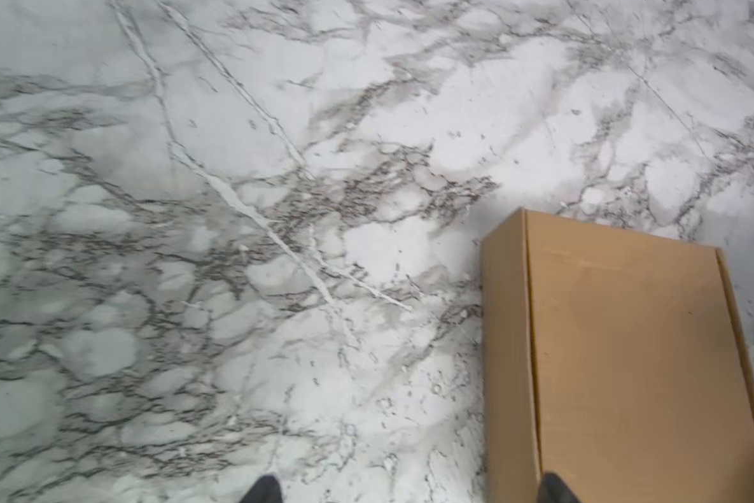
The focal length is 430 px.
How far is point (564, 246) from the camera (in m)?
0.237
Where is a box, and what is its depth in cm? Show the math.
Position in the image: (630, 372)
Endpoints: (484, 372), (750, 366)
Size in pixels = √((750 − 484)² + (372 − 366)²) = 266 px
Physical size ≈ 15.1 cm
Distance = focal length × physical size / size in pixels = 430 × 15.1 / 266 = 24.4 cm
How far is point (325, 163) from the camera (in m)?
0.269
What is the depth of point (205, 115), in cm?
25.5
